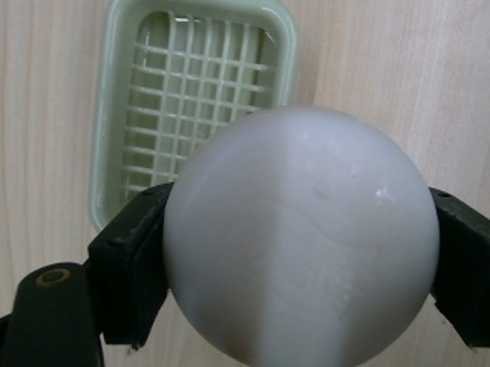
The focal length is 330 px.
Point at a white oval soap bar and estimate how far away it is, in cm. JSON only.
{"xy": [300, 220], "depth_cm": 6.7}
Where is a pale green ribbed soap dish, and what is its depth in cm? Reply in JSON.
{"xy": [198, 69], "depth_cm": 15.8}
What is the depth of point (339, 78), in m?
0.168
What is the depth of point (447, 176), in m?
0.173
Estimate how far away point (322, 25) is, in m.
0.164
